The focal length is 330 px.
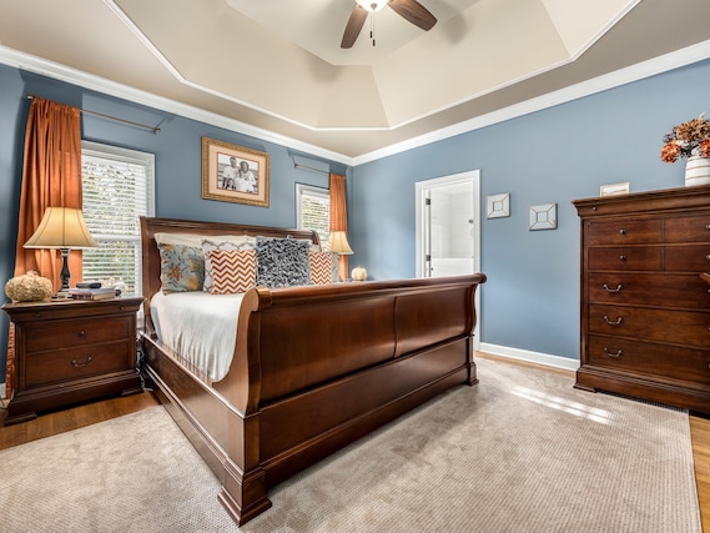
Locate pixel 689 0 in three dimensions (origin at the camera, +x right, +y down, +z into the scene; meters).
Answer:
(2.16, -1.72, 2.18)

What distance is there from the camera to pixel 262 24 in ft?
9.36

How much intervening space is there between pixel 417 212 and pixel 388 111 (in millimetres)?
1318

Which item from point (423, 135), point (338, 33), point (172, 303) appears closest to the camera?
point (172, 303)

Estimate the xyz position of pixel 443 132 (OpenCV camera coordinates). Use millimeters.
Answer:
(1105, -1667, 4182)

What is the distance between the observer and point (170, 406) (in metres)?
2.20

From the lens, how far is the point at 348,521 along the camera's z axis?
1.34 m

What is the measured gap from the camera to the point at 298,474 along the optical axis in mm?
1612

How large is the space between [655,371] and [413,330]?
70.6 inches

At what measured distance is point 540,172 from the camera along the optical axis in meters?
3.44

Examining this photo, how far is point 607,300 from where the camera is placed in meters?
2.60

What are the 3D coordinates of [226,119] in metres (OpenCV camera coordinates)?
(-1.45, -1.66, 3.76)

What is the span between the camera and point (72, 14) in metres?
2.23

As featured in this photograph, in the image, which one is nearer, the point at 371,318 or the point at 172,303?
the point at 371,318

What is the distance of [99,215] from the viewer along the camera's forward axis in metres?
2.99

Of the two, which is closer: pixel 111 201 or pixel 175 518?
pixel 175 518

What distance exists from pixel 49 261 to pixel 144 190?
1010 millimetres

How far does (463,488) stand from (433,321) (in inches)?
43.0

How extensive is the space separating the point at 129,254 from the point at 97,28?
1791mm

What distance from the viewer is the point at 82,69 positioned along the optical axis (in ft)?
9.14

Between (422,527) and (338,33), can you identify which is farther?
(338,33)

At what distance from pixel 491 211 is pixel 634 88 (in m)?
1.55

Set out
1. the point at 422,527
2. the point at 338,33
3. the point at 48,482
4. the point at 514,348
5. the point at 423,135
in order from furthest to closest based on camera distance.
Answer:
the point at 423,135 > the point at 514,348 > the point at 338,33 > the point at 48,482 > the point at 422,527
